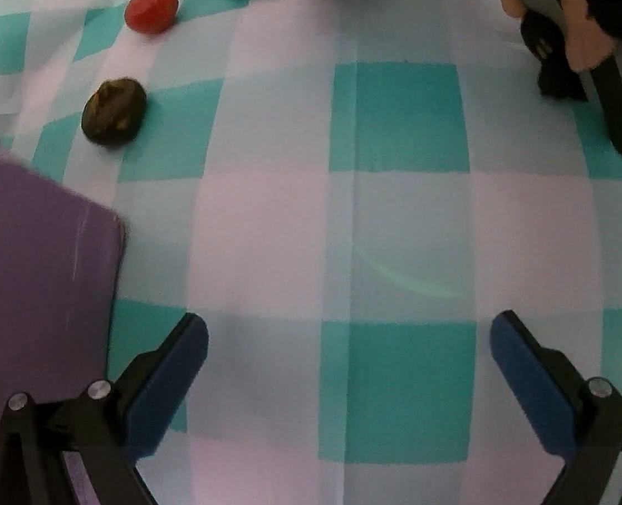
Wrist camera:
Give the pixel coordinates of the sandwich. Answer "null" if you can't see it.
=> null
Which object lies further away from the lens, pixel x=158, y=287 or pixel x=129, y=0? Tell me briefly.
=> Comparing pixel x=129, y=0 and pixel x=158, y=287, the more distant object is pixel x=129, y=0.
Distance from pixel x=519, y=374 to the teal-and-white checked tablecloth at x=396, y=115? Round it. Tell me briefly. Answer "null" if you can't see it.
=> Measured point to point, the teal-and-white checked tablecloth at x=396, y=115 and pixel x=519, y=374 are 10 centimeters apart.
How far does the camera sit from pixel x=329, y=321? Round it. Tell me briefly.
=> Pixel x=329, y=321 appears at a camera distance of 12 centimeters.
